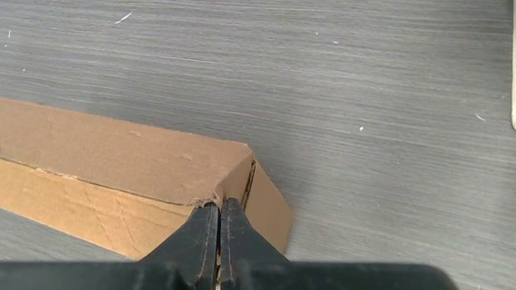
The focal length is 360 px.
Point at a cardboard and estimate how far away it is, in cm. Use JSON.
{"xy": [114, 184], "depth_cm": 16.1}
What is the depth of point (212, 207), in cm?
12.8
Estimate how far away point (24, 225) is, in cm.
43.1
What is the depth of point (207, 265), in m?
0.08
